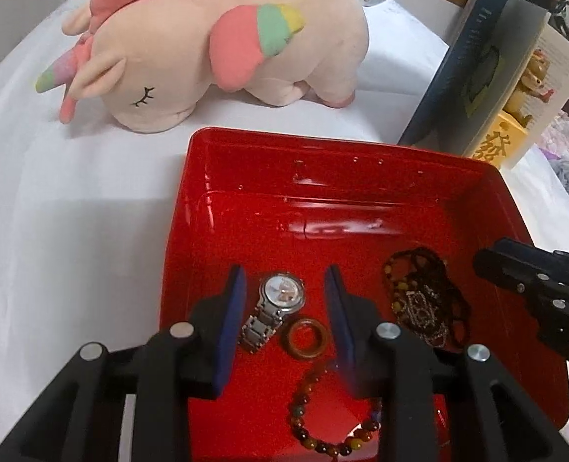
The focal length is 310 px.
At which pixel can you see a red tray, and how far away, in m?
[333,146], 0.199 m

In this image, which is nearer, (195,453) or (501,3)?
(195,453)

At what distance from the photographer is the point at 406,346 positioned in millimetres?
72

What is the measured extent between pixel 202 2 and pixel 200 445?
0.30 m

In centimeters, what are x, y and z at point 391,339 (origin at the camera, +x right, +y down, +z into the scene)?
(2.8, 2.9, 7.5)

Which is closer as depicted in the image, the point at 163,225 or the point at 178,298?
the point at 178,298

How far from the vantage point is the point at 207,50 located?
188mm

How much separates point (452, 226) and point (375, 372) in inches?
9.31

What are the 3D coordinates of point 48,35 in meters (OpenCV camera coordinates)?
(-0.434, -0.338, 0.339)

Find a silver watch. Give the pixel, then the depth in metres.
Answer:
(280, 296), 0.185 metres

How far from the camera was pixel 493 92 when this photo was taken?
0.20 meters

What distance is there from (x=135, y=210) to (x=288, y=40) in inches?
6.79

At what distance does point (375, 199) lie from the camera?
252 mm

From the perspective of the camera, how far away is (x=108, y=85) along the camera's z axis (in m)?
0.17

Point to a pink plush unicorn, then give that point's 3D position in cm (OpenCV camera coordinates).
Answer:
(224, 38), at (-4.3, -13.3, 17.9)

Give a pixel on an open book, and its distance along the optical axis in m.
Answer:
(467,68), 0.223 m

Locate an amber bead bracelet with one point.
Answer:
[323, 430]

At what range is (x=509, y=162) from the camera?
1.109 ft

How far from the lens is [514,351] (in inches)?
7.04

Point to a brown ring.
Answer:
[306, 339]

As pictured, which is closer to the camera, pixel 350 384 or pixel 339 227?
pixel 350 384

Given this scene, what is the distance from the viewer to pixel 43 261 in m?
0.18

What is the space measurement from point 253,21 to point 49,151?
224 millimetres
